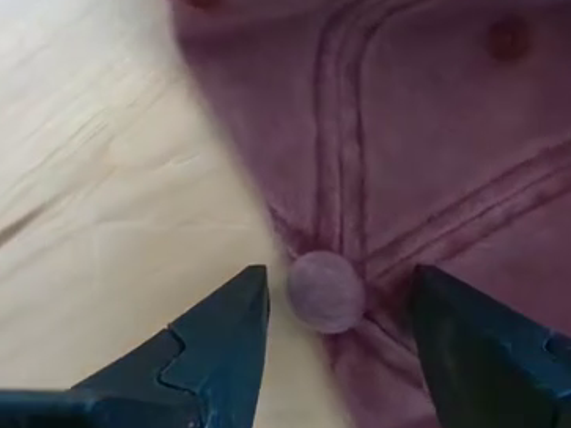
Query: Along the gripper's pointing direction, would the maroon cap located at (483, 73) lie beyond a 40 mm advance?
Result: no
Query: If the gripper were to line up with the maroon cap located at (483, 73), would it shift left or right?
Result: Going by the photo, right.
